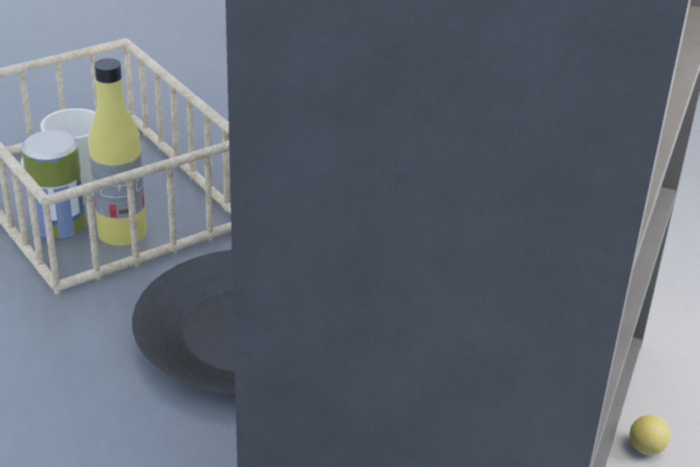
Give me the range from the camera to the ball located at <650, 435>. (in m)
1.15 meters

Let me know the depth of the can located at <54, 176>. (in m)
1.39 meters

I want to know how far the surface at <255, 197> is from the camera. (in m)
0.82 meters

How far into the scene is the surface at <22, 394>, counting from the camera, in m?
1.22 meters

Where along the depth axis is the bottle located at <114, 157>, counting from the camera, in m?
1.37 meters

